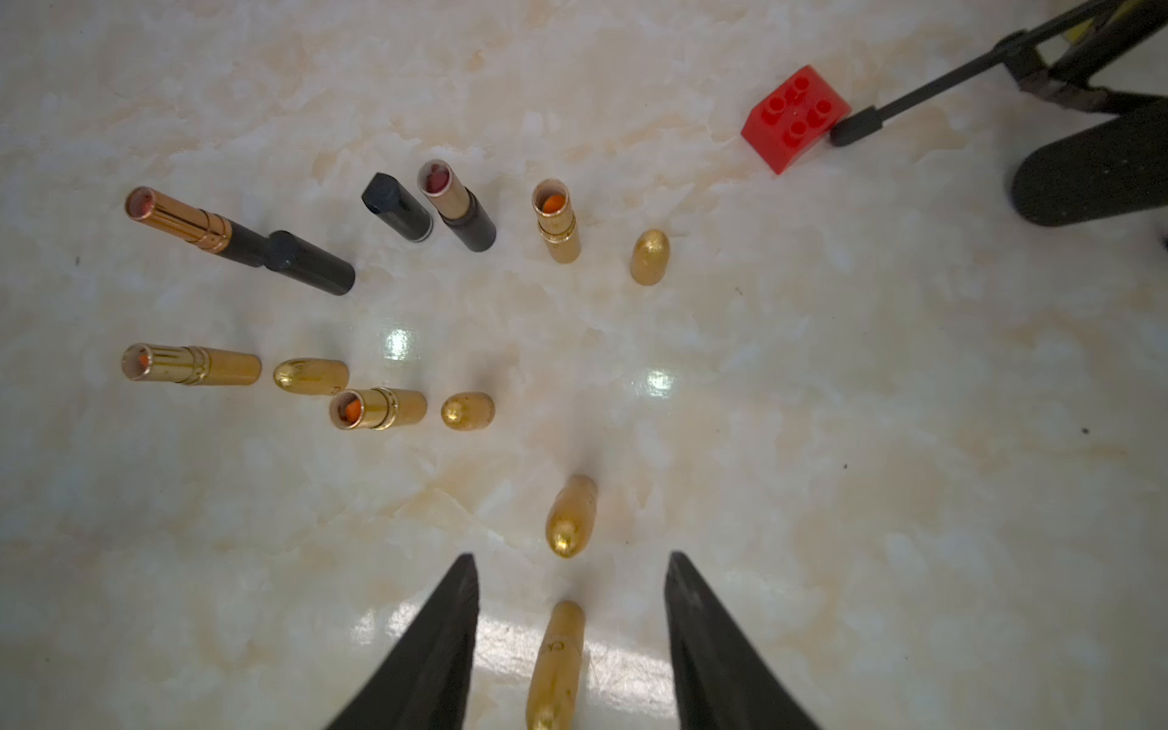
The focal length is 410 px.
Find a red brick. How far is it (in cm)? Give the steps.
Pixel: (793, 119)
Edges: (772, 93), (815, 143)
Size in pixels = √((815 - 772)² + (143 - 93)²) = 66 px
Real size ≈ 3.3 cm
Depth = focal length × real size / size in pixels = 410 × 3.3 / 66 = 20.5 cm
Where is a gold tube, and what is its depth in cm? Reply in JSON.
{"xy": [556, 220], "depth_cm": 17.9}
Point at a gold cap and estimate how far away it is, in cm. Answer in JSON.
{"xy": [649, 256], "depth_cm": 19.9}
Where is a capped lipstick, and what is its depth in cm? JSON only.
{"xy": [556, 663], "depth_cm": 17.1}
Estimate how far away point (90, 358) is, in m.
0.263
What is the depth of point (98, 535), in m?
0.245
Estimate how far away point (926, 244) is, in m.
0.220
